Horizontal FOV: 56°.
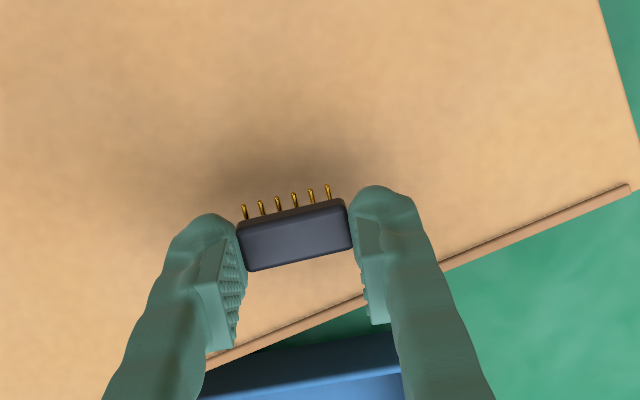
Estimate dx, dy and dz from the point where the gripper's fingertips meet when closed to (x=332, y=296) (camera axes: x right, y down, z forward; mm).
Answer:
(11, 20, 32)

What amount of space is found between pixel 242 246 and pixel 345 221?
1.16 inches

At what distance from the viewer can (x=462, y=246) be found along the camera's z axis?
0.655ft

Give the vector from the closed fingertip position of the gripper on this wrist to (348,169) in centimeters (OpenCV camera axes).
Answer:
(1.5, -2.2, 1.8)

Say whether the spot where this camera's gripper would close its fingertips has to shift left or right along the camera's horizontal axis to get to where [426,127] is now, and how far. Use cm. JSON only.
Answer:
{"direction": "right", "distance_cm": 3.9}

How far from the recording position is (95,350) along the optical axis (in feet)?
0.685

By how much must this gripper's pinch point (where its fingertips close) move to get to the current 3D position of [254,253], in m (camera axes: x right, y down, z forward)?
(-0.012, 0.002, -0.004)

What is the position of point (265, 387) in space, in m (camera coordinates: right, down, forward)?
(-0.022, 0.075, 0.242)

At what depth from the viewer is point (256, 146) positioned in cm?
18.7

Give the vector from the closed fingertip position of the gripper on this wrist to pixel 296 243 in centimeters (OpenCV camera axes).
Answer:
(0.0, -0.1, -0.5)

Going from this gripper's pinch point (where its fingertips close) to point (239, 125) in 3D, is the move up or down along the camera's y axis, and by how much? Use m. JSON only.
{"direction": "up", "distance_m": 0.035}

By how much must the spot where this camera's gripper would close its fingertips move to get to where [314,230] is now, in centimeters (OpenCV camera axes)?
(0.5, -0.4, -0.6)

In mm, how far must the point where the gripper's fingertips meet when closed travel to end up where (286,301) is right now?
39

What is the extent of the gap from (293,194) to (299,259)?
1.9cm

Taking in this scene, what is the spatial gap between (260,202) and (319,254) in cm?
2.3

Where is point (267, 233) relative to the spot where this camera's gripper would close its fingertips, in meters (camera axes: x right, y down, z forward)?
(-0.008, -0.003, -0.006)

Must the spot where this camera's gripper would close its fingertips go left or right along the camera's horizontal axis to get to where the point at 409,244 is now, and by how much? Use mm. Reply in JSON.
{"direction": "right", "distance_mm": 27}

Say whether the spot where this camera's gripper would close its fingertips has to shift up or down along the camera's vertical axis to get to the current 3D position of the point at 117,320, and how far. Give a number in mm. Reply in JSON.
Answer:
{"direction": "down", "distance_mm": 28}

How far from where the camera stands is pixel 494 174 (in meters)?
0.192

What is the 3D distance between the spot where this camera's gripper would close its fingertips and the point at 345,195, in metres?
0.029
